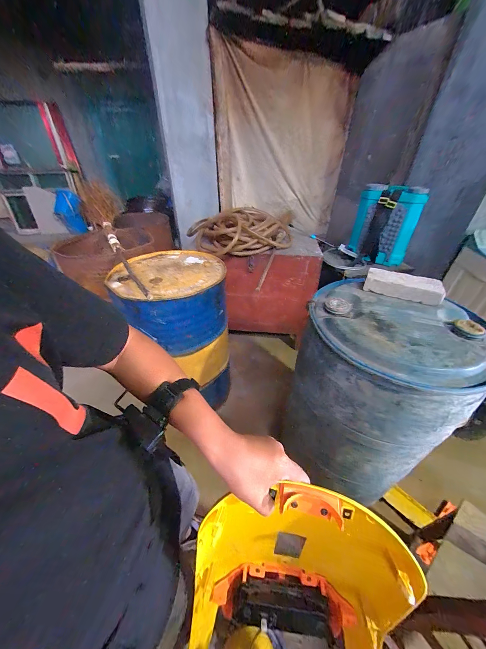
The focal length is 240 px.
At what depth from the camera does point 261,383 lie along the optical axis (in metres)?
1.688

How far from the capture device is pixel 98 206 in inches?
74.54

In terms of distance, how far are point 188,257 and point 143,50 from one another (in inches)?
64.33

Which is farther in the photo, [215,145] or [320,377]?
[215,145]

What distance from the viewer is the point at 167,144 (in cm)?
192.5

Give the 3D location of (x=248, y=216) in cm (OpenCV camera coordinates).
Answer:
(4.2, -77.7, 170.2)

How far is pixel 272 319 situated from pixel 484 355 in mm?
1274

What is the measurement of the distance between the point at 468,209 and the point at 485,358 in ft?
3.948

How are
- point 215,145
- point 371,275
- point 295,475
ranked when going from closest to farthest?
point 295,475 → point 371,275 → point 215,145

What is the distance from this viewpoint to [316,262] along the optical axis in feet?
4.999

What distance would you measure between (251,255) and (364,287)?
2.636ft

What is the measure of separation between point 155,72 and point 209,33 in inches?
18.49

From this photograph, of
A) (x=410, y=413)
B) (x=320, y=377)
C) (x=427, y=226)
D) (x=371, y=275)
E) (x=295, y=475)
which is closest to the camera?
(x=295, y=475)

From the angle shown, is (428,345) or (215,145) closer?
(428,345)

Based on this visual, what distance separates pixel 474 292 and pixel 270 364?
1294 millimetres

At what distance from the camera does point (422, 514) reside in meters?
1.095

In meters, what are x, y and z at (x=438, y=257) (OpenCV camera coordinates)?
(1.206, -0.410, 1.454)

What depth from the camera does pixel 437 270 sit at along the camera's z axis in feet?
4.837

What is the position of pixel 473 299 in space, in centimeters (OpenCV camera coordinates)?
(130.2, -13.9, 133.6)

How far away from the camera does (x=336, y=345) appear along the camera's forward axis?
2.281 ft

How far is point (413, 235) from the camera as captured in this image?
5.019 ft

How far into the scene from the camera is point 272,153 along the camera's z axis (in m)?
2.000

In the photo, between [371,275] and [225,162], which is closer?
[371,275]
